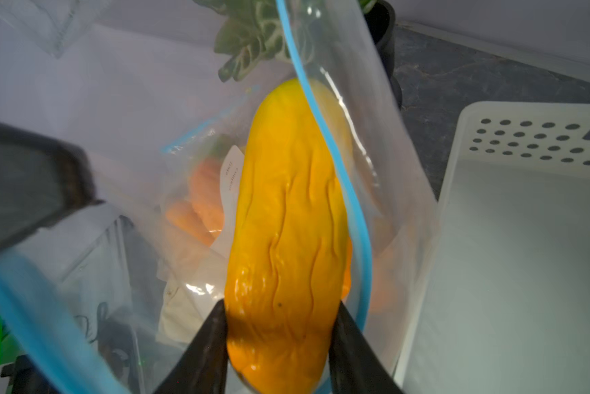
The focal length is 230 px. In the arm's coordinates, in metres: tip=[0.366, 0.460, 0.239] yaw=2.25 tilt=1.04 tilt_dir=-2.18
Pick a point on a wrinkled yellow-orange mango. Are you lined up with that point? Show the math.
Wrinkled yellow-orange mango: at (289, 198)
Going straight down, the gripper lands at: (275, 315)
Error right in the picture ≈ 0.017 m
Error up in the picture ≈ 0.035 m
Picture right, in the arm's axes = (cos(yaw), sin(yaw)) = (cos(2.25), sin(2.25)) = (-0.628, 0.778)
Picture up, in the arm's axes = (-sin(yaw), cos(yaw)) = (-0.778, -0.628)
Move = error right × picture right + error up × picture up = 0.017 × (-0.628, 0.778) + 0.035 × (-0.778, -0.628) = (-0.038, -0.009) m
Target = tip + move = (0.366, 0.460) + (-0.038, -0.009) = (0.328, 0.451) m
Length of the move = √((-0.038)² + (-0.009)²) = 0.039 m
Lined up (within 0.02 m)? 0.039 ≥ 0.02, so no
